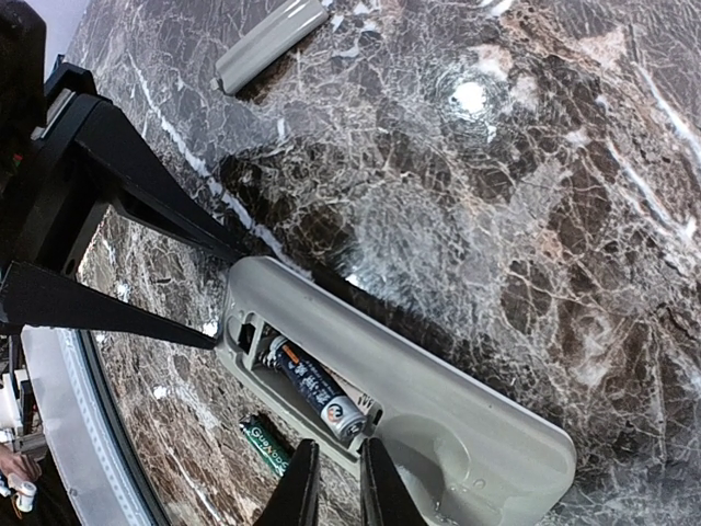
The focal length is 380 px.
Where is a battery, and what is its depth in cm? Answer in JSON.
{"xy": [314, 384], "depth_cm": 10.6}
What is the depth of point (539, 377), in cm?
9.2
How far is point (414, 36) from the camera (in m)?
0.108
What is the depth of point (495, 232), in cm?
9.9
